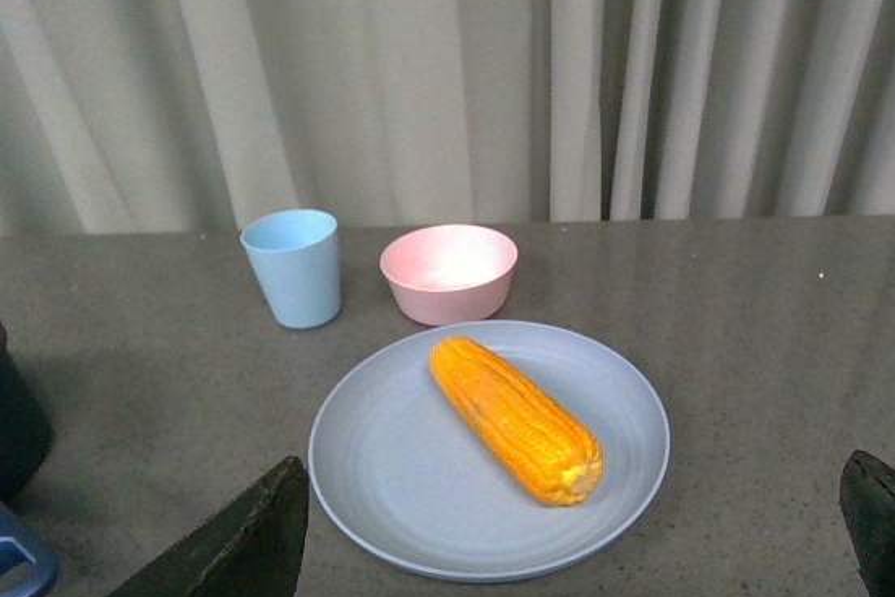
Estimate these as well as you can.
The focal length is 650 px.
Q: How much jaw opening does the corn require?
A: 4.8cm
Q: distance from the plate at column 409, row 482 to the corn at column 531, row 433?
A: 8.5cm
Q: camera to the corn distance pls
A: 37.6cm
